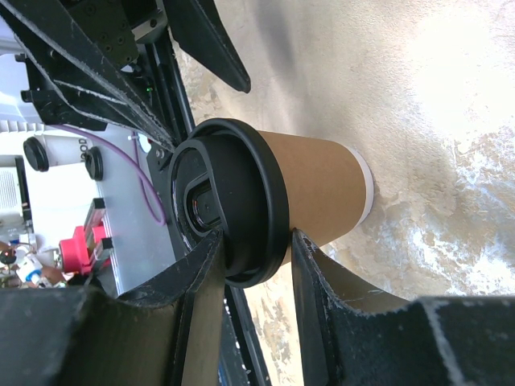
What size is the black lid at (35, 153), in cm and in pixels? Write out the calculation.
Actual size ≈ 8.4 cm
Edges: (28, 138), (44, 170)
Size in pixels = √((44 - 28)² + (170 - 138)²) = 36 px
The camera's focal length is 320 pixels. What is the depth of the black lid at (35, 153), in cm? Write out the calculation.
Depth = focal length × actual size / size in pixels = 320 × 8.4 / 36 = 74.7 cm
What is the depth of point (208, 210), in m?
0.159
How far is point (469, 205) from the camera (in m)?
0.156
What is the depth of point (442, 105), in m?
0.161
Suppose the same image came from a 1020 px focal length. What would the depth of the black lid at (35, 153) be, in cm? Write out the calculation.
Depth = focal length × actual size / size in pixels = 1020 × 8.4 / 36 = 238.0 cm
